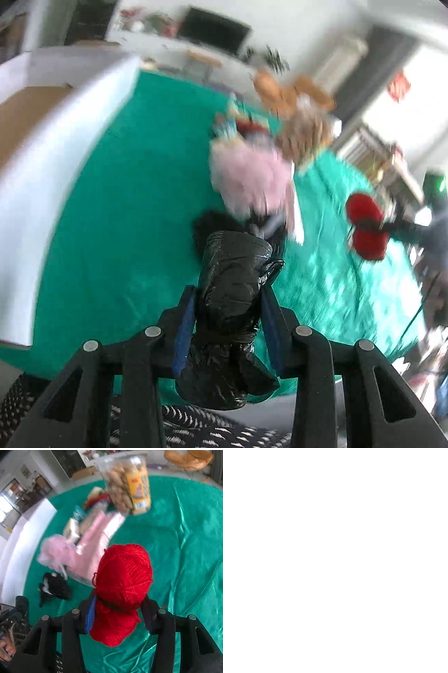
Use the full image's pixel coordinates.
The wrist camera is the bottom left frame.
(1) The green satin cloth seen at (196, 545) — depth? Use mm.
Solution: roughly 168 millimetres
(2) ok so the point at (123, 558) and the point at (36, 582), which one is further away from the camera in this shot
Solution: the point at (36, 582)
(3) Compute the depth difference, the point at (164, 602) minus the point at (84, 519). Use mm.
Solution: roughly -122 millimetres
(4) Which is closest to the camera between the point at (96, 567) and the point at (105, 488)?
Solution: the point at (96, 567)
